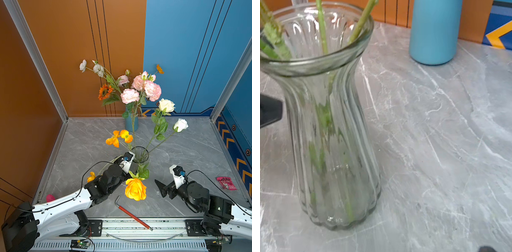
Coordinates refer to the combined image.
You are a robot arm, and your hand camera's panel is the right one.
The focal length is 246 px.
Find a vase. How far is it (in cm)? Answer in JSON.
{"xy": [333, 142], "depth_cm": 21.8}
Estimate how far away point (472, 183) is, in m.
0.321
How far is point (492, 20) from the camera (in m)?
0.568
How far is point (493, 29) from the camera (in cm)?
57.5
